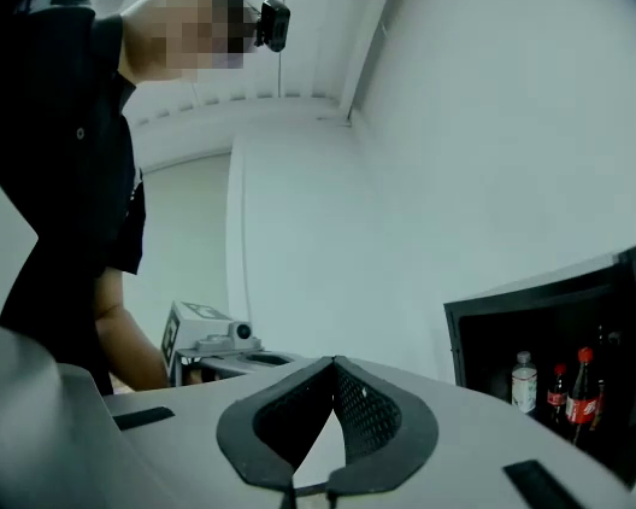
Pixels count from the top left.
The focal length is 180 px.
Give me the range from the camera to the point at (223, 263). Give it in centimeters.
109.8cm

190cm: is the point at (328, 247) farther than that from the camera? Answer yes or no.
no

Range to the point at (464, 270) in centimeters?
63.1cm

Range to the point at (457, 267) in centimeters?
66.7cm

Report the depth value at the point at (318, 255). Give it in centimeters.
102.0cm

